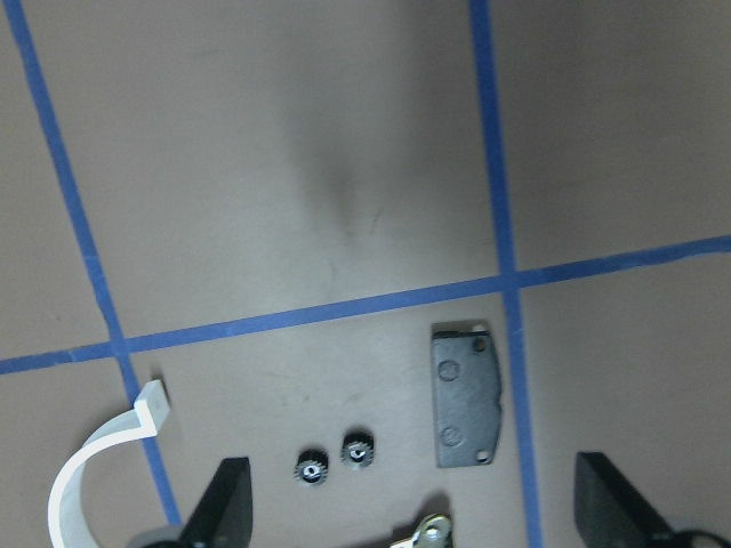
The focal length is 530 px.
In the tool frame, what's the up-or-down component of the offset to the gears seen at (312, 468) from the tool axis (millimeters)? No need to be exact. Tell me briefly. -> 95 mm down in the wrist view.
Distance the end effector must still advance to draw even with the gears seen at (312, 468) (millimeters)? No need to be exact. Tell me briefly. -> Estimated 190 mm.
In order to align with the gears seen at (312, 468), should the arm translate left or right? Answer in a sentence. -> It's left for the gears seen at (312, 468).
